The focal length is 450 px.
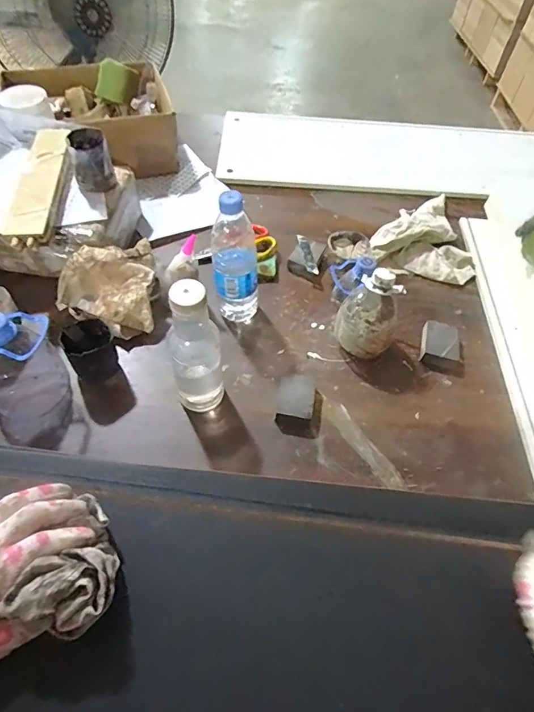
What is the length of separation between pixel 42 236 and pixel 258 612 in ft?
1.78

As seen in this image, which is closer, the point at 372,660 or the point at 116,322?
the point at 372,660

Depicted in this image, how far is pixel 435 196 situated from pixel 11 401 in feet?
2.68

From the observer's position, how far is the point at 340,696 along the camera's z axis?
34.3cm

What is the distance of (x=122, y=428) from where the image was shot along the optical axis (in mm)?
594

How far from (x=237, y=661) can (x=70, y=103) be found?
986 mm

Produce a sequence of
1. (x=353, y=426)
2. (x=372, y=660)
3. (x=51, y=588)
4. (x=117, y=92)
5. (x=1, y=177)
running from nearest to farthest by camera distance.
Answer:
1. (x=51, y=588)
2. (x=372, y=660)
3. (x=353, y=426)
4. (x=1, y=177)
5. (x=117, y=92)

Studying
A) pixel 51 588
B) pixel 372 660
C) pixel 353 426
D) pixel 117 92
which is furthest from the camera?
pixel 117 92

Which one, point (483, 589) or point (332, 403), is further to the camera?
point (332, 403)

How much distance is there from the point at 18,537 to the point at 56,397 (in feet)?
1.01

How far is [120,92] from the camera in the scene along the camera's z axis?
896 millimetres

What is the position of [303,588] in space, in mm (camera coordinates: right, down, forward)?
(31, 196, 377)

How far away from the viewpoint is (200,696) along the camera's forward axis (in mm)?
339

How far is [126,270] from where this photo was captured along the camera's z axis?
651 mm

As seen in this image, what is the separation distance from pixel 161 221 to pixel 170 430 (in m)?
0.43

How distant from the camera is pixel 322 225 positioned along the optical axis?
85.8 cm

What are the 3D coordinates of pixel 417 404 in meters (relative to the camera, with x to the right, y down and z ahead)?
(0.214, 0.069, 0.634)

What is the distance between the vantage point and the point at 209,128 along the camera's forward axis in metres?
1.02

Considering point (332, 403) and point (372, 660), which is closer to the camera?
point (372, 660)

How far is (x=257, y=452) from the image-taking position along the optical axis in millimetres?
573

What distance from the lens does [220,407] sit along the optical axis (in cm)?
62.1

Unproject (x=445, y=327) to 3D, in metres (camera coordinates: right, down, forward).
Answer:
(0.274, -0.044, 0.684)

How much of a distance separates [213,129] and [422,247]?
560mm
